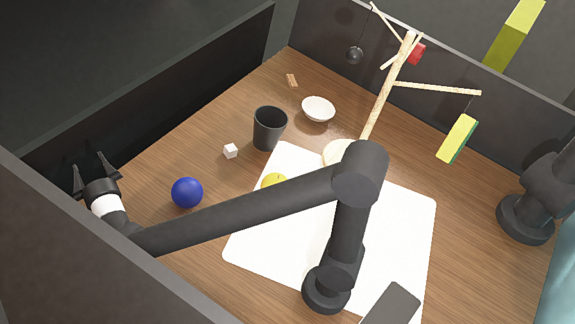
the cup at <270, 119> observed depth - 127 cm
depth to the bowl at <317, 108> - 142 cm
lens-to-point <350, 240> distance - 86 cm
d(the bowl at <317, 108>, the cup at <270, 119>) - 20 cm
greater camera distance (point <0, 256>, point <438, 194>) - Point <438, 194>
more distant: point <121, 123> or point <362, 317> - Point <121, 123>
